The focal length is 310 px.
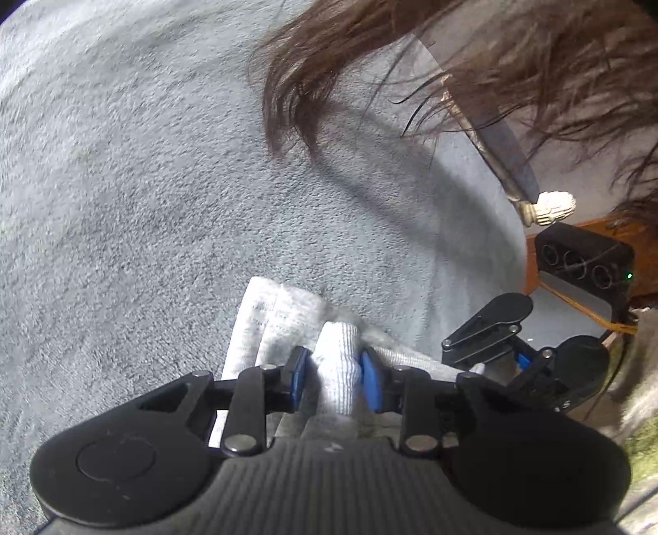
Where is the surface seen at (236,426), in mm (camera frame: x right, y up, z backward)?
(-24, -35, -66)

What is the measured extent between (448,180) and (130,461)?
437 mm

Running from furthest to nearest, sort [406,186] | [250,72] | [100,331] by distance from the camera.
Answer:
1. [406,186]
2. [250,72]
3. [100,331]

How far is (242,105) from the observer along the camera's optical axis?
0.648 ft

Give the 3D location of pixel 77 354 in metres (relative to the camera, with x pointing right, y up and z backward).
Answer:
(-0.131, -0.036, -0.112)

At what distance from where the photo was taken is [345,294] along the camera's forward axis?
230 mm

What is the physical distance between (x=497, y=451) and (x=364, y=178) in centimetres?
25.6

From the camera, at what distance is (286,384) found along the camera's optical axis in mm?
98

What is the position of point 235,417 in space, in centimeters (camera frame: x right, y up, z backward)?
(-2.5, -3.4, -7.0)

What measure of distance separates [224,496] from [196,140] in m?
0.199

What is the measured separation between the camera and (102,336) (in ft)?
0.402

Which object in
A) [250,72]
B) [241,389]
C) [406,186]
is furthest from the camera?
[406,186]

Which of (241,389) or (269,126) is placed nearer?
(241,389)

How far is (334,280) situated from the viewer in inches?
8.87

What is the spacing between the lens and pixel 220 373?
16.1 cm

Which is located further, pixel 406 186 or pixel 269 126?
pixel 406 186

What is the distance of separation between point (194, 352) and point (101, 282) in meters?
0.066

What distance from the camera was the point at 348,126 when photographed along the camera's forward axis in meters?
0.271

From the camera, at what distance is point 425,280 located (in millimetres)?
301

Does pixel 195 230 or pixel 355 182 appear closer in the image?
pixel 195 230

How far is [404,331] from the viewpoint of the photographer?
0.872ft

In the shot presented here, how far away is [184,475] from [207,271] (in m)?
0.136

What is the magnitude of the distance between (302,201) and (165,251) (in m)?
0.106
